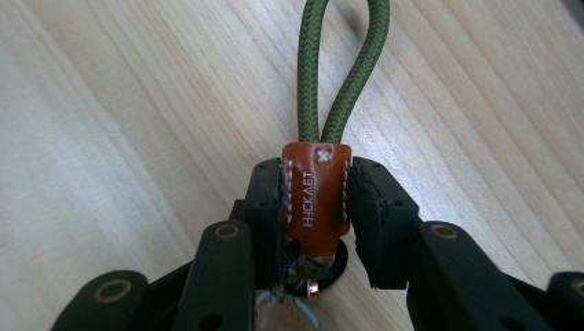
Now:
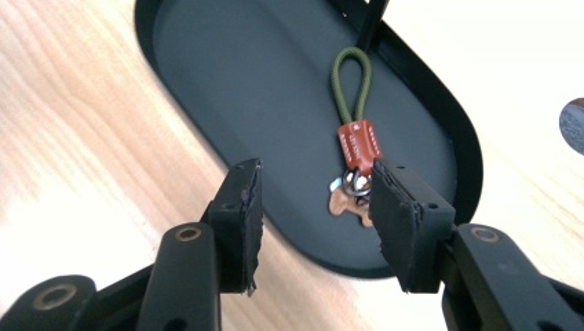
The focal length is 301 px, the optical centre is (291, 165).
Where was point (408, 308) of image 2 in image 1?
out of view
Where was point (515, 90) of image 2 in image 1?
out of view
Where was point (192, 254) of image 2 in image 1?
on the gripper
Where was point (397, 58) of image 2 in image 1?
out of view
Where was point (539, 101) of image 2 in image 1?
out of view
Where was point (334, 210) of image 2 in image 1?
out of view
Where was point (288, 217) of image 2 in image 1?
out of view
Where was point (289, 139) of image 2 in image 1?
out of view
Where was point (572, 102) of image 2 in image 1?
out of view
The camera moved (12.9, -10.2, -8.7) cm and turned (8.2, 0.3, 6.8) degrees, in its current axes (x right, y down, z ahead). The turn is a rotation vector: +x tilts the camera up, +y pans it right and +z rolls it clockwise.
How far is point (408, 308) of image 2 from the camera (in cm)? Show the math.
In image 1: out of view, so can't triangulate
Estimated depth ~ 21.1 cm
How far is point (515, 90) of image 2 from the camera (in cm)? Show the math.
In image 1: out of view, so can't triangulate
Estimated depth ~ 23.7 cm
